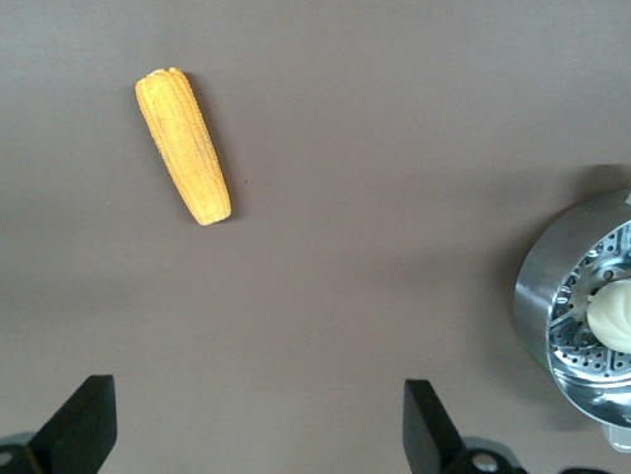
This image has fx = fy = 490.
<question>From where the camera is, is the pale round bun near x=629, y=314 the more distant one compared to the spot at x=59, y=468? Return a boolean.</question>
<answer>true</answer>
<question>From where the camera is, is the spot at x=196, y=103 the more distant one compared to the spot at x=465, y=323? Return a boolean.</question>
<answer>false</answer>
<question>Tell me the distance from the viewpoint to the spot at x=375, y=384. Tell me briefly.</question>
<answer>It's roughly 587mm from the lens.</answer>
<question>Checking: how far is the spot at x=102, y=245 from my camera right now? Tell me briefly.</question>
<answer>525mm, roughly.</answer>
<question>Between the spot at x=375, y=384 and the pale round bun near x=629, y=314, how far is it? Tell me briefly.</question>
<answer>It's about 278mm.</answer>
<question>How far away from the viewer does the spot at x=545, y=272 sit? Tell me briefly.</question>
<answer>It's about 497mm away.</answer>
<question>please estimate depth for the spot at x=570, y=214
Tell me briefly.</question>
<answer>Somewhere near 519mm.</answer>
